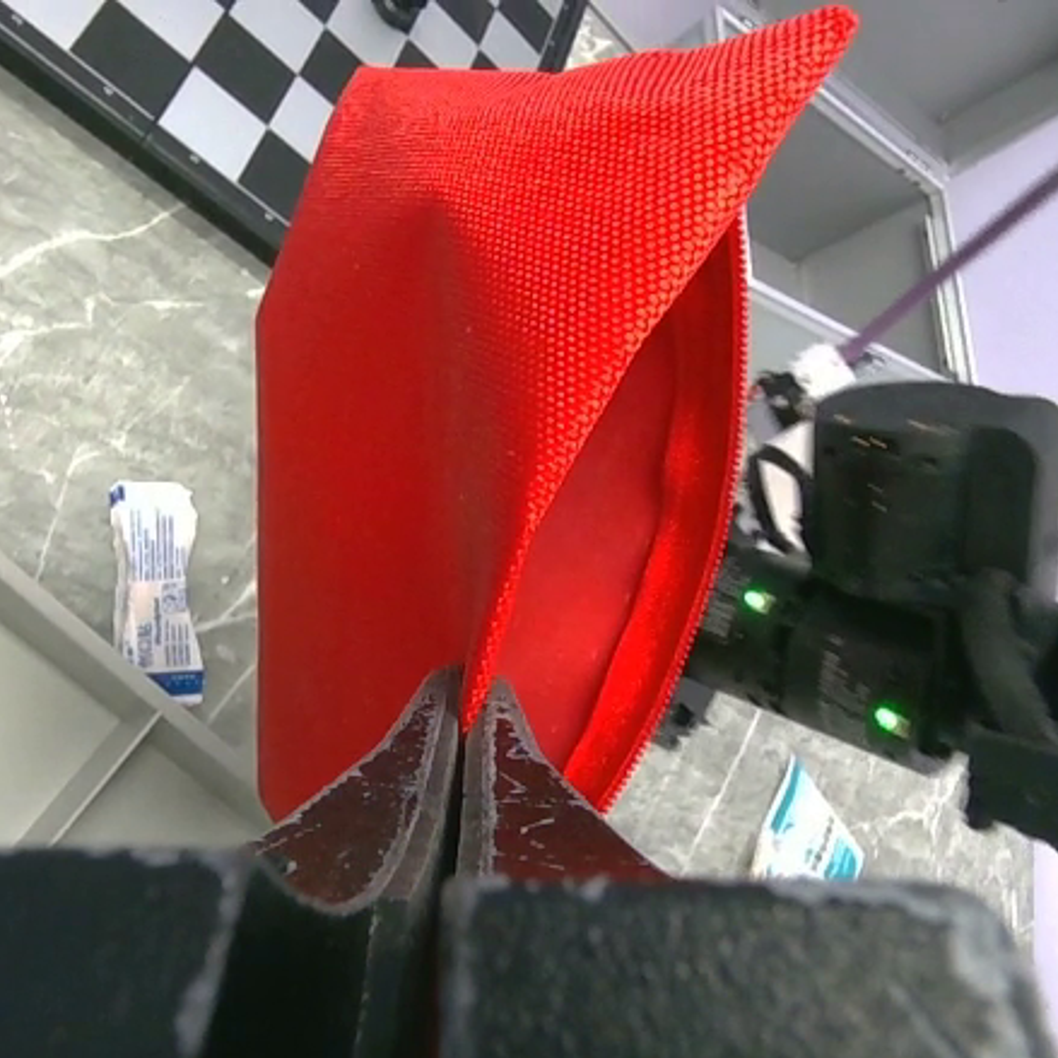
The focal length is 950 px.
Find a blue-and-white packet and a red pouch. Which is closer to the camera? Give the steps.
Blue-and-white packet: pixel (155, 519), depth: about 35.2 cm
Red pouch: pixel (502, 314), depth: about 12.0 cm
Compare the depths: 12.0 < 35.2
Closer to the camera: red pouch
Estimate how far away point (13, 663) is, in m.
0.32
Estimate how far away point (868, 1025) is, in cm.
3.0
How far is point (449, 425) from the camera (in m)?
0.13
